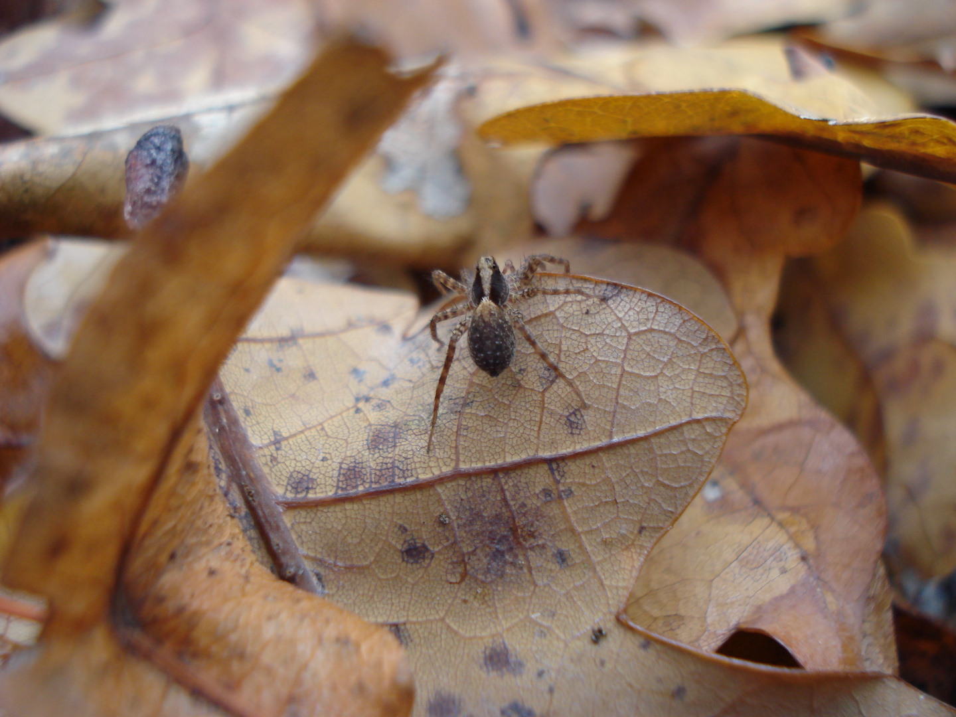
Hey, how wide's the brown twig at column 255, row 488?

0.2 centimeters

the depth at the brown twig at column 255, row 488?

4.4 centimeters

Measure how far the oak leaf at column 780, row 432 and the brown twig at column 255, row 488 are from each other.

3.5 centimeters

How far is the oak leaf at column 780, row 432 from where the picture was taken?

5.0 centimeters

